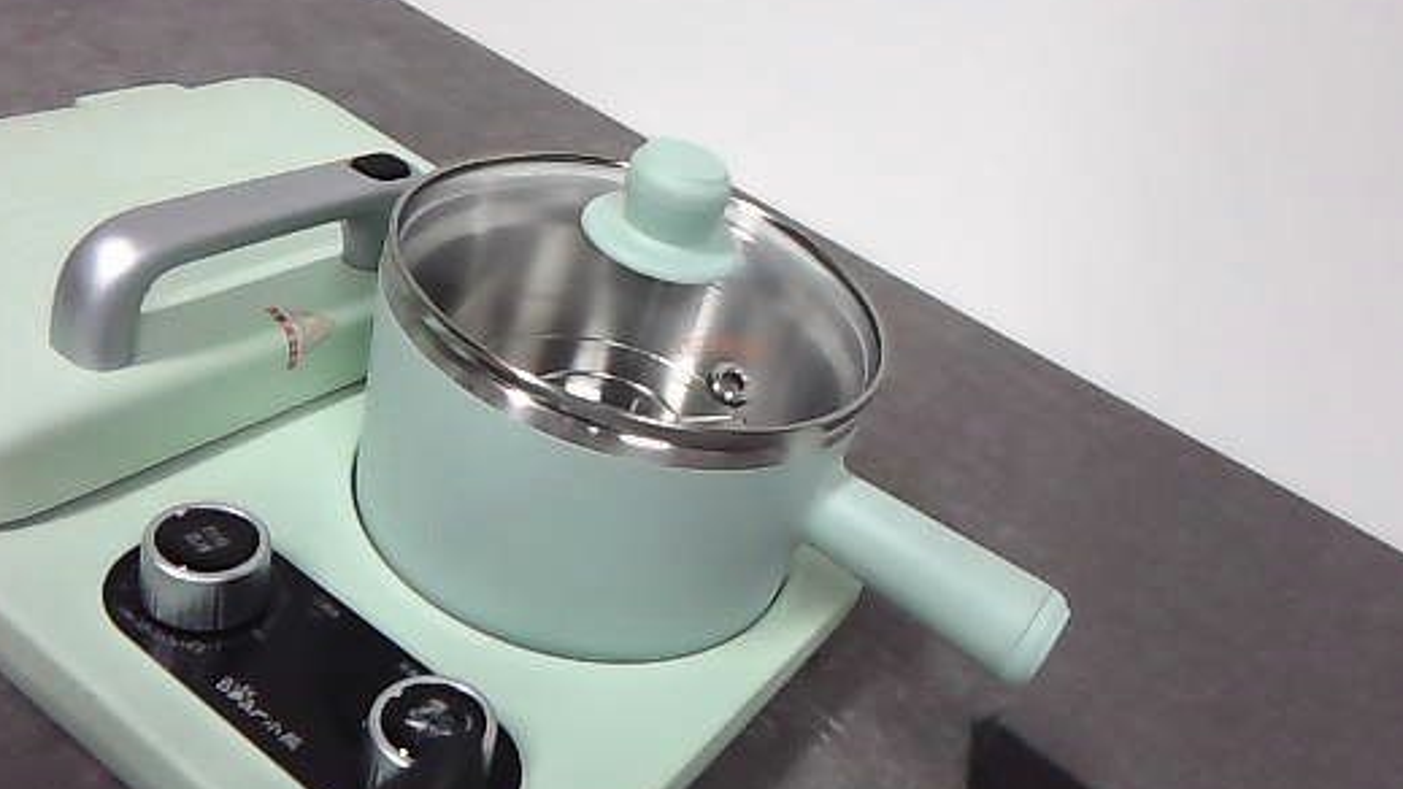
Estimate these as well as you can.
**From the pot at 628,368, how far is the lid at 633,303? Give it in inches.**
1.3 in

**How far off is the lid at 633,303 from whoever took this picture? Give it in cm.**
39.3 cm

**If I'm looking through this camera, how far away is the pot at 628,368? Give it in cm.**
42.2 cm

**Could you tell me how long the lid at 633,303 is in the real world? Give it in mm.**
155 mm

